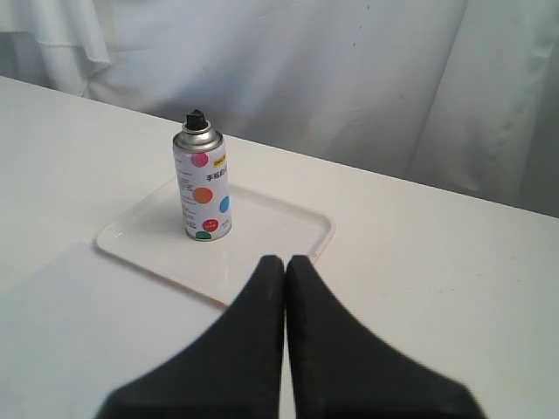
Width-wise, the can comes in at 5.5cm.
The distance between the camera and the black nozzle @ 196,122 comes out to 46.5cm.
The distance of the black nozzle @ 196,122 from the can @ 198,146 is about 2.6cm.
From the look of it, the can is 46.0cm from the camera.
